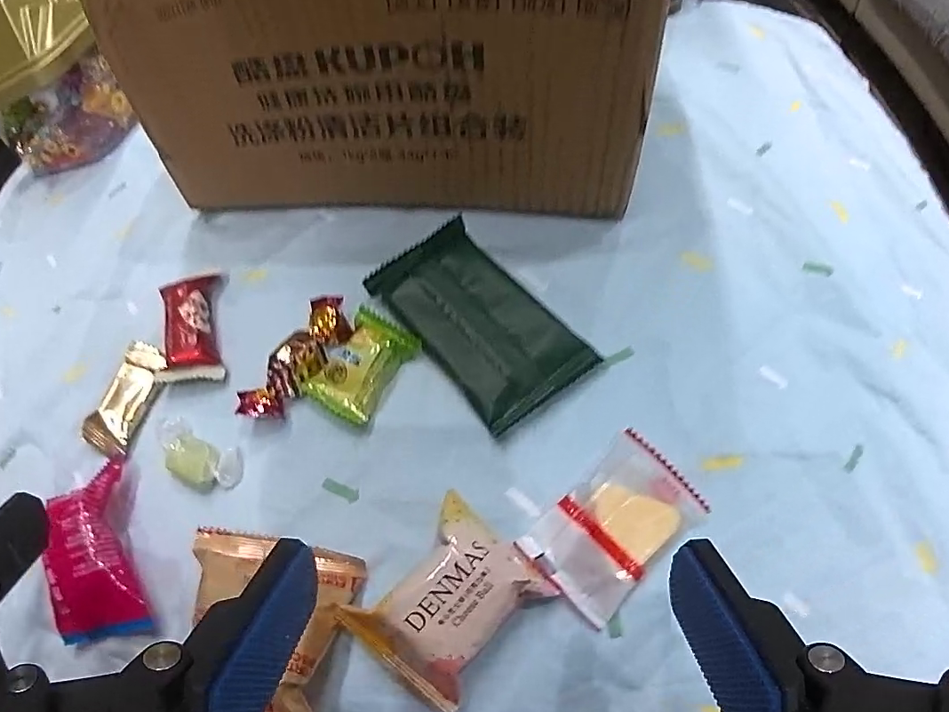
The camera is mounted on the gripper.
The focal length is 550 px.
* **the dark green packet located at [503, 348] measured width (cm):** 4.6
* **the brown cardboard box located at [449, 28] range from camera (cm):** 15.7
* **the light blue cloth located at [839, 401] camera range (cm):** 20.2
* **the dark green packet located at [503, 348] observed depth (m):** 0.211
